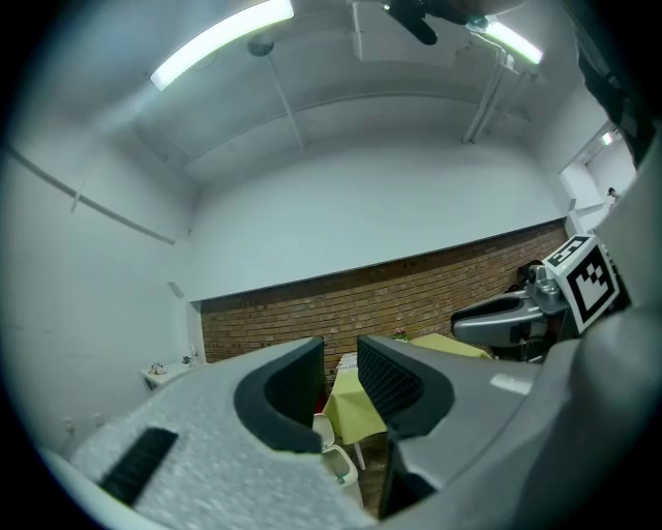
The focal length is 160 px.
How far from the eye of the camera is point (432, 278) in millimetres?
1230

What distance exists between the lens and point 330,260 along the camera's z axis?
1249mm

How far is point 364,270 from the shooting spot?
1335mm

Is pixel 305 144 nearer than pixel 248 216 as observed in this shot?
No

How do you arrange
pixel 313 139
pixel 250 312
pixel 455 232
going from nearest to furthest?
1. pixel 455 232
2. pixel 250 312
3. pixel 313 139

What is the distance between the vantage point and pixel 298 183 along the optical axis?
4.894ft

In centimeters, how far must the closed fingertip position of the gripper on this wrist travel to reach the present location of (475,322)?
14.9

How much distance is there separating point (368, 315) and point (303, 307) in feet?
1.845

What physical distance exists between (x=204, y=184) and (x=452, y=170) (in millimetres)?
3240

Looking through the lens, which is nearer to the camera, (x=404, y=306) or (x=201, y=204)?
(x=404, y=306)

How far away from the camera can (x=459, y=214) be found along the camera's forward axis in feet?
3.898

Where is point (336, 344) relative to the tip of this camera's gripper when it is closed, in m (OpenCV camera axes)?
(0.006, 0.627, 1.098)

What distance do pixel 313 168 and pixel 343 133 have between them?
2.203ft

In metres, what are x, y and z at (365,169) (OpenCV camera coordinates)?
(0.310, -0.944, 1.429)

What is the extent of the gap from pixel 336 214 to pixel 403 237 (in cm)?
60.5

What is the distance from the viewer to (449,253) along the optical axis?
1261mm

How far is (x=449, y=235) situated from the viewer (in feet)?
3.804

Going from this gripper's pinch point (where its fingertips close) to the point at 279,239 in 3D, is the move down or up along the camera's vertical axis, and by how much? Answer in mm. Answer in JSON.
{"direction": "up", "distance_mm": 260}

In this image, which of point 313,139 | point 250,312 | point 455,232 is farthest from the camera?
point 313,139

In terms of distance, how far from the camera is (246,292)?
1440 millimetres

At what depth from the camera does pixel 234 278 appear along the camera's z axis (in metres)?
1.333

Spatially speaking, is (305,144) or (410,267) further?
(305,144)

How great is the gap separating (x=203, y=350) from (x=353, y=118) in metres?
3.180

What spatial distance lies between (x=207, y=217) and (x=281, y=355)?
7.430 feet

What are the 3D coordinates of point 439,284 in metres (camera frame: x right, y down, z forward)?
(0.908, 0.190, 1.210)

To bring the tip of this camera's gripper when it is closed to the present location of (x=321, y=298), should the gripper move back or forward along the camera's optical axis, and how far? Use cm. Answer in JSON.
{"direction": "forward", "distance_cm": 121.7}

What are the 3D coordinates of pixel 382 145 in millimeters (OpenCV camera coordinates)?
(536, -1331, 1492)
